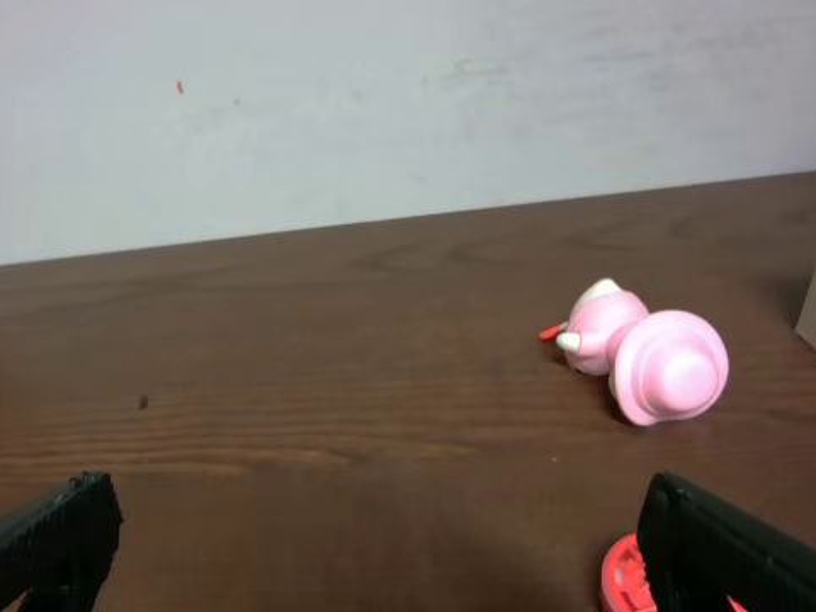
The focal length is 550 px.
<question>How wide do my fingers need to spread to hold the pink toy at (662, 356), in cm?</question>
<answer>5 centimeters</answer>
